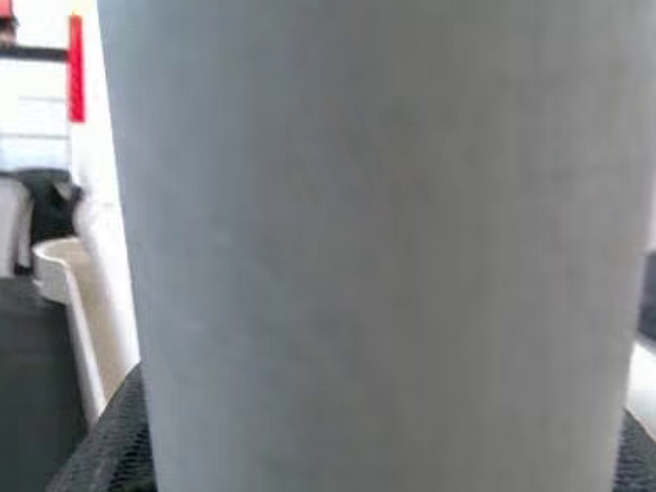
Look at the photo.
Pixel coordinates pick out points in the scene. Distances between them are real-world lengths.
Euclidean the spot at 370,66–the spot at 399,320 = 1.8 cm
the spot at 379,323 z distance from camera = 5.1 cm
depth of the spot at 626,79 = 5.0 cm
d(the spot at 410,486, the spot at 626,79) = 3.4 cm
the spot at 410,486 distance to camera = 5.2 cm
the spot at 399,320 distance to camera = 5.0 cm
depth of the spot at 370,66 = 4.6 cm
estimated 3D distance, the spot at 278,235 to the spot at 558,225 = 2.1 cm
